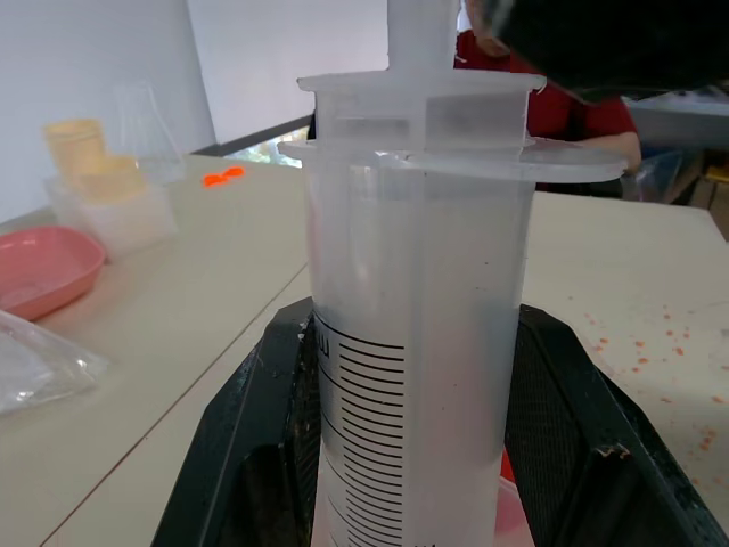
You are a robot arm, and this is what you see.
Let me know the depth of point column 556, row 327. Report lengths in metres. 0.075 metres
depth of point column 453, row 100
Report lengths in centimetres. 6.2 centimetres
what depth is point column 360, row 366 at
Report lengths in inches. 2.9 inches
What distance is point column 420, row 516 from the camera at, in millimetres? 83 millimetres
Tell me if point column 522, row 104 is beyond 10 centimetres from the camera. No
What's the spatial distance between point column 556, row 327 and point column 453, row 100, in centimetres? 4.1 centimetres
